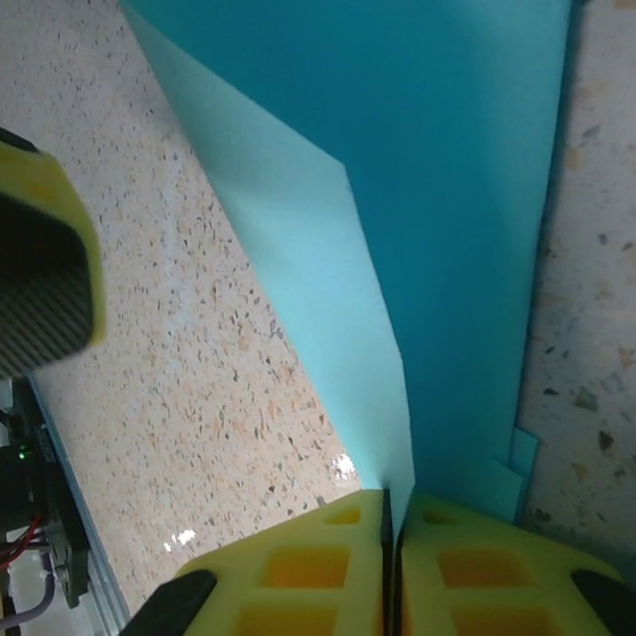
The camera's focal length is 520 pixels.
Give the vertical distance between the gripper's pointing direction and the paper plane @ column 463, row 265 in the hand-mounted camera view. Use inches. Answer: up: 1.8
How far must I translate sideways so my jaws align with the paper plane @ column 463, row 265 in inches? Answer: right: 0.4
